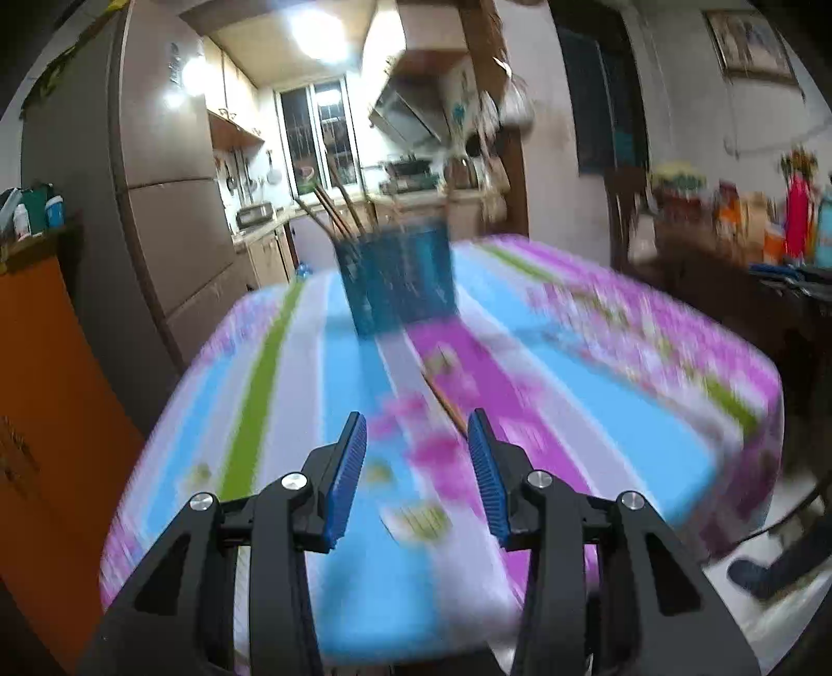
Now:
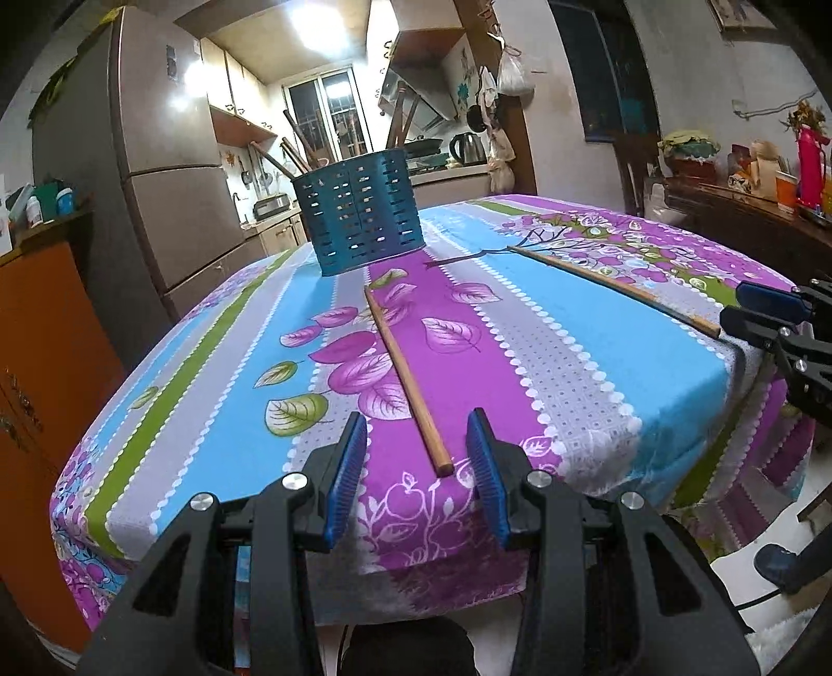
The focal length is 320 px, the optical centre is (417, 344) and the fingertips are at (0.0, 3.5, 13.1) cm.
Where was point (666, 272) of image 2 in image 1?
[677, 368]
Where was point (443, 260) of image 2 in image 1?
[485, 339]
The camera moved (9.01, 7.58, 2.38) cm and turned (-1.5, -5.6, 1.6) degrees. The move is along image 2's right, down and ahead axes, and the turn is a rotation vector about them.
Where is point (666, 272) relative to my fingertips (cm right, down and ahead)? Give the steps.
Match in image 1: (677, 368)
Lens distortion: too large to triangulate
Depth by eye ≈ 20.6 cm
Right of the camera ≈ 21.2 cm
Down from the camera ≈ -6.1 cm
Offset = (right, down, depth) − fingertips = (21.2, -6.1, 20.6) − (0.0, 3.5, 13.1) = (21.2, -9.6, 7.5) cm
Between the fingers? no
